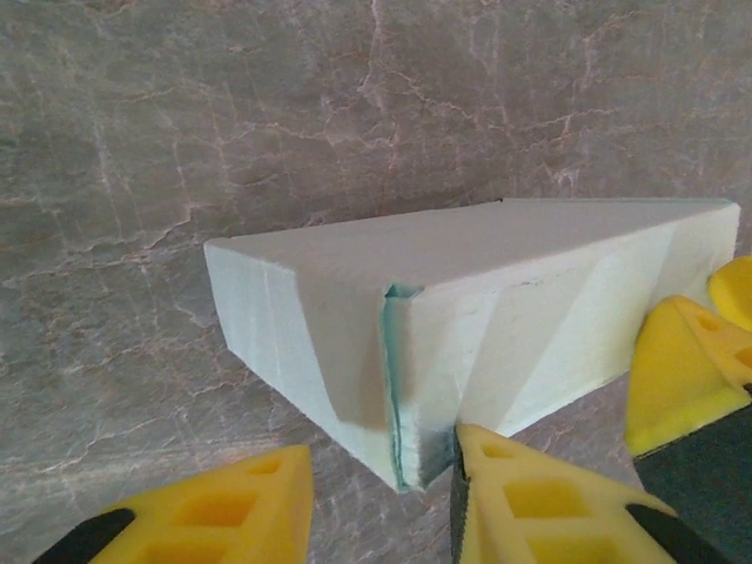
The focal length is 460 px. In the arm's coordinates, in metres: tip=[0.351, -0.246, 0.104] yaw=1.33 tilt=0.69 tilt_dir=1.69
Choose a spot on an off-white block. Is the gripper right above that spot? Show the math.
Off-white block: at (397, 326)
Where the gripper would land: (376, 454)
Offset right in the picture ≈ -0.002 m
Offset up in the picture ≈ 0.029 m
Picture right, in the arm's axes = (cos(yaw), sin(yaw)) = (cos(1.33), sin(1.33)) = (0.238, 0.971)
Picture up, in the arm's axes = (-sin(yaw), cos(yaw)) = (-0.971, 0.238)
Move = offset right × picture right + offset up × picture up = -0.002 × (0.238, 0.971) + 0.029 × (-0.971, 0.238) = (-0.029, 0.005) m
Goal = tip + move = (0.351, -0.246) + (-0.029, 0.005) = (0.322, -0.241) m
Distance to move = √((-0.029)² + 0.005²) = 0.029 m
Lined up (within 0.02 m)? 0.029 ≥ 0.02, so no
